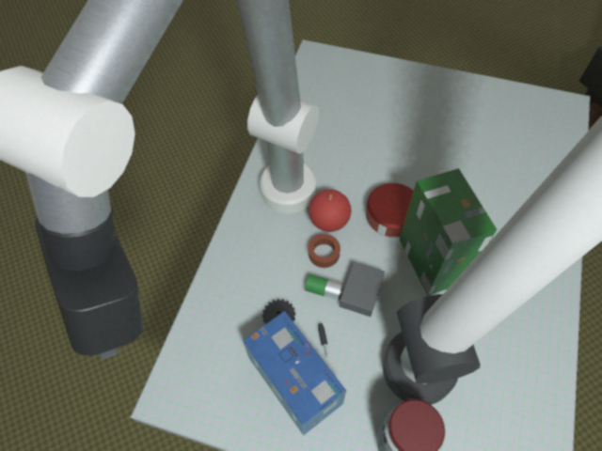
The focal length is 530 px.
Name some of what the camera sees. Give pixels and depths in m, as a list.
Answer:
- block (361, 288): 0.749 m
- can (388, 209): 0.806 m
- battery (324, 287): 0.753 m

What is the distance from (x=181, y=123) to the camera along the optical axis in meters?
2.104

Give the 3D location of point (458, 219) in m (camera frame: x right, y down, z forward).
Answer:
(0.195, -0.008, 0.650)

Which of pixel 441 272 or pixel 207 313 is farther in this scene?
pixel 207 313

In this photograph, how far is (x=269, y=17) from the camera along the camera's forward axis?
1.711 ft

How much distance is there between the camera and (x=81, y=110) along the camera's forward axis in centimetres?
32.8

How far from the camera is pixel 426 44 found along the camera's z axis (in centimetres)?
231.3

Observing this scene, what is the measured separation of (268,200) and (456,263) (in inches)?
11.98

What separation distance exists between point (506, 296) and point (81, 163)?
1.138 feet

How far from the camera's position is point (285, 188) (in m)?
0.814

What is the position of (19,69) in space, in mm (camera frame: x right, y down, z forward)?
(-190, -105, 354)

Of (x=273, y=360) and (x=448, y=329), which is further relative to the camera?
(x=273, y=360)

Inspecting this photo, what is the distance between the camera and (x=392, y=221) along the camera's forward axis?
795 millimetres

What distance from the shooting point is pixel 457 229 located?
0.642m

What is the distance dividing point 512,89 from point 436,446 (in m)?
0.689

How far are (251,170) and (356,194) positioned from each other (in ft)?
0.595

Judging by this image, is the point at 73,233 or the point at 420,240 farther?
the point at 420,240

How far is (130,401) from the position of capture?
155.2cm
